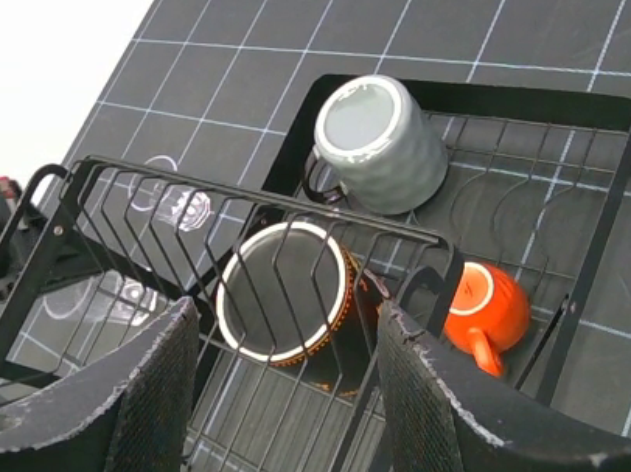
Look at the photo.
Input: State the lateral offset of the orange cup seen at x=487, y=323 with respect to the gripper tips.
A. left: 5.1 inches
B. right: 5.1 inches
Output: B
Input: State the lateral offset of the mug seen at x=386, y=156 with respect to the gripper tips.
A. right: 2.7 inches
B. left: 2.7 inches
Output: A
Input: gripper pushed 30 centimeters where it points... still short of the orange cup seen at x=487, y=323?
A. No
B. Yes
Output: A
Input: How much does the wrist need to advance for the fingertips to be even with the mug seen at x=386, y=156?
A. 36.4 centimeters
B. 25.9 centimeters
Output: B
